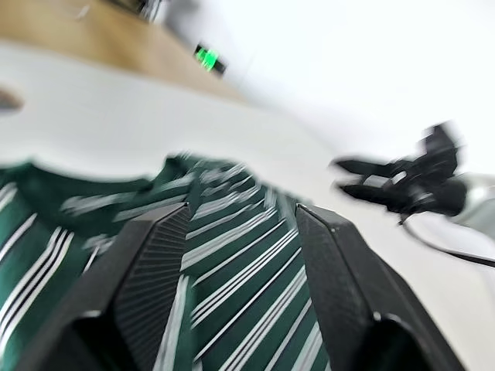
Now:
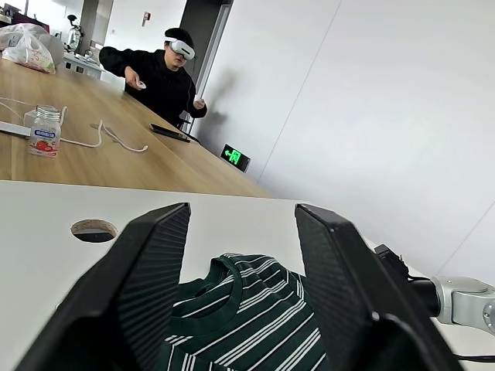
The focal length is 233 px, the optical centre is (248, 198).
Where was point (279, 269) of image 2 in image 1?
[252, 174]
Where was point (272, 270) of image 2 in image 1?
[244, 175]
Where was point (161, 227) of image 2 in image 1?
on the gripper
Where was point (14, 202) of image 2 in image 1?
out of view
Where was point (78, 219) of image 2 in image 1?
out of view
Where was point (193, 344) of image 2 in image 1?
hidden
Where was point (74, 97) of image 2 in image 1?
out of view
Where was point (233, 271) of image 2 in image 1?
[196, 168]
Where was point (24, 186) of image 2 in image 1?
out of view
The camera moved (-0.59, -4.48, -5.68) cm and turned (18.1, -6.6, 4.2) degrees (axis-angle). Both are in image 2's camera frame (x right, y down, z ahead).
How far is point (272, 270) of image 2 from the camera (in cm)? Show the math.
In image 1: (244, 175)
Lens distortion: small
With the camera's turn undone = (244, 175) rotated by (-18.1, 6.6, -4.2) degrees = (272, 249)
Parallax in y = 249 − 270 = -21 px
Pixels from centre = 249 − 198 = 51 px
Depth = (focal length × move down − pixels from centre × move ahead) ÷ parallax = (233 × (-4.48) − 51 × (-5.68)) ÷ (-21) = (-1043.84 − (-289.68)) ÷ (-21) = -754.16 ÷ (-21) = 35.9 cm
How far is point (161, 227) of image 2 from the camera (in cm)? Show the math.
In image 1: it moves with the camera, so can't triangulate
Depth by eye ≈ 7.5 cm
